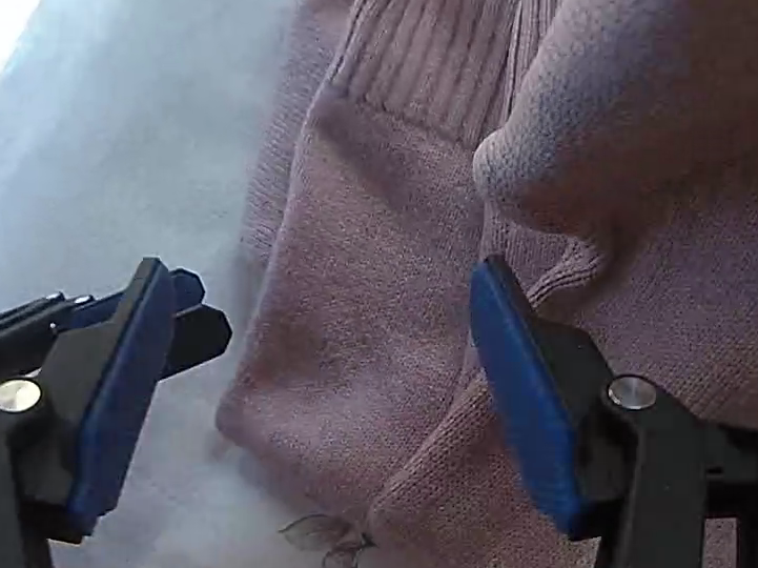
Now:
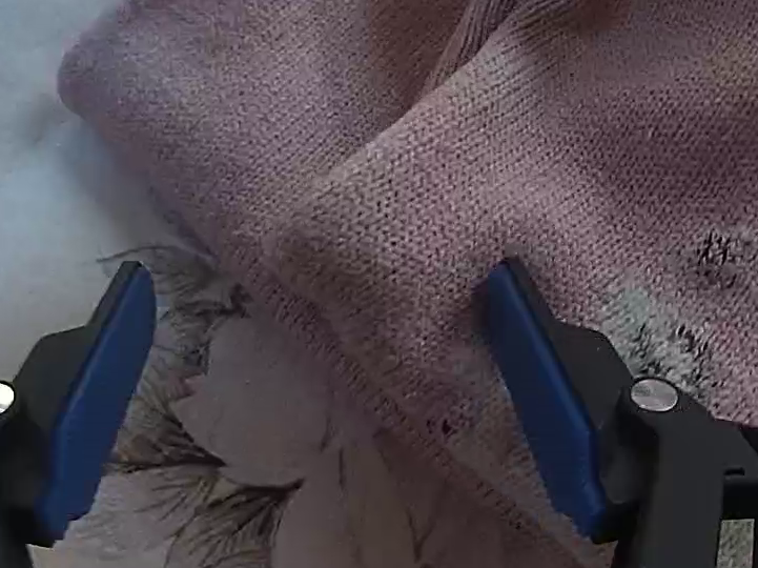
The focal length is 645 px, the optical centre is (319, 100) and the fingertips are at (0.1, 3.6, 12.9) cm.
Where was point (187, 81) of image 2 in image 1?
[299, 425]
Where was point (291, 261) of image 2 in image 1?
[387, 528]
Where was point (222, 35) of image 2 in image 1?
[312, 392]
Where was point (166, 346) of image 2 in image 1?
out of view
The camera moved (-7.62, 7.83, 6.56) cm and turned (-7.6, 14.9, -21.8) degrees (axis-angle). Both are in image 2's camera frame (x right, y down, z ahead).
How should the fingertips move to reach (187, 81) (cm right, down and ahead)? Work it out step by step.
Match in image 1: (299, 425)
Lens distortion: too large to triangulate
Depth ≈ 15.8 cm
Right of the camera = (x − centre x) × depth / focal length = (187 − 319) × 15.8 / 645 = -3.2 cm
Down from the camera = (y − centre y) × depth / focal length = (81 − 100) × 15.8 / 645 = -0.5 cm
Offset = (right, down, depth) − fingertips = (-3.2, -0.5, 15.8) − (0.1, 3.6, 12.9) = (-3.3, -4.1, 2.9) cm
Would the fingertips close on that exact spot? no
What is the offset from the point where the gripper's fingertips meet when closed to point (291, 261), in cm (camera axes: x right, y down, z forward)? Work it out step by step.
Match in image 1: (387, 528)
Lens distortion: too large to triangulate
Depth ≈ 12.5 cm
Right of the camera = (x − centre x) × depth / focal length = (291 − 319) × 12.5 / 645 = -0.5 cm
Down from the camera = (y − centre y) × depth / focal length = (261 − 100) × 12.5 / 645 = 3.1 cm
Offset = (right, down, depth) − fingertips = (-0.5, 3.1, 12.5) − (0.1, 3.6, 12.9) = (-0.6, -0.5, -0.4) cm
Would the fingertips close on that exact spot? yes
